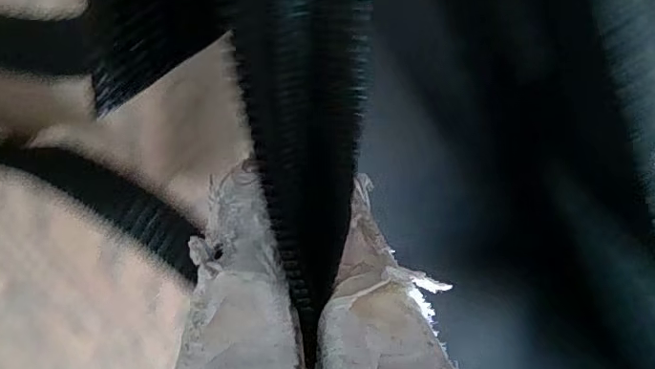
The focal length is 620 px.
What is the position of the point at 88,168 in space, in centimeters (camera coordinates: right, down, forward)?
(-9.8, -0.7, 23.7)

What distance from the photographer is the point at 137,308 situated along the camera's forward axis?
0.284m

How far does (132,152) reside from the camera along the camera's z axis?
245mm

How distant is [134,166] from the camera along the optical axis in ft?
0.812

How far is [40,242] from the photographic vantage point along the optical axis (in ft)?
0.847

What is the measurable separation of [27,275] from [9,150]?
67 millimetres

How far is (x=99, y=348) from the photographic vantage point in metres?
0.293

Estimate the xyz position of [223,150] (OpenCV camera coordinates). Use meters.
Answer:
(-0.044, -0.014, 0.249)

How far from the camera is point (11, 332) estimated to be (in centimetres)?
28.1

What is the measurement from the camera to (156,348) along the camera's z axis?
0.298 meters

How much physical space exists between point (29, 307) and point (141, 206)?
3.49 inches

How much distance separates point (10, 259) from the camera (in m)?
0.260

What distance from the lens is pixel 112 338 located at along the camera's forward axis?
0.956 ft

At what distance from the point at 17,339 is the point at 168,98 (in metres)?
0.152

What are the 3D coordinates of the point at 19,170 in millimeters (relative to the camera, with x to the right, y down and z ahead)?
(-124, -6, 231)
